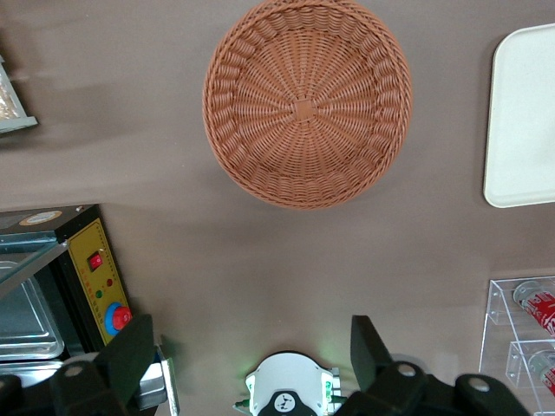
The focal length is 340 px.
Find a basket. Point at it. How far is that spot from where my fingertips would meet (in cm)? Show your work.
Where the fingertips would meet: at (254, 320), depth ≈ 16.3 cm
Basket: at (307, 104), depth ≈ 50.9 cm
Forward = object depth - fingertip depth = 50.9 - 16.3 = 34.6 cm
Right of the fingertips ≈ 5.4 cm
Down from the fingertips ≈ -21.6 cm
Total distance = √(forward² + right² + down²) = √(34.6² + 5.4² + (-21.6)²) = 41.1 cm
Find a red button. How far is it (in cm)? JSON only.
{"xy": [122, 314], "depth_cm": 60.9}
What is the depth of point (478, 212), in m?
0.571
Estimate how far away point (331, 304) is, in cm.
65.6
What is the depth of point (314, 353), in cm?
70.4
